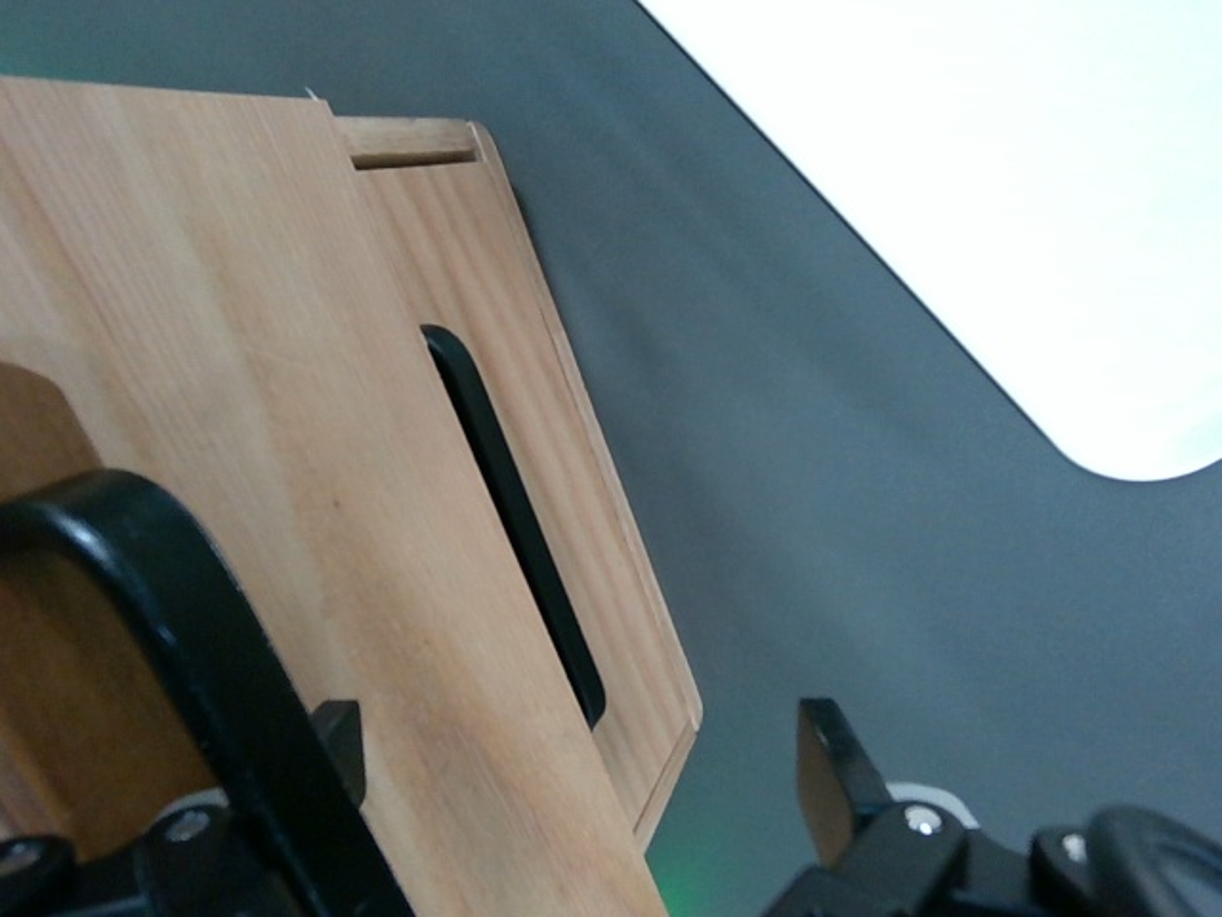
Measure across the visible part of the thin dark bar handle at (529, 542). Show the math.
True span ≈ 15.6 cm
Opposite edges: (440, 328), (601, 714)
Span in the image = √((601 − 440)² + (714 − 328)²) = 418 px
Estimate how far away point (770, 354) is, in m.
0.330
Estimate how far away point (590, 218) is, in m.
0.340
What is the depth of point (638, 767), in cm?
35.4
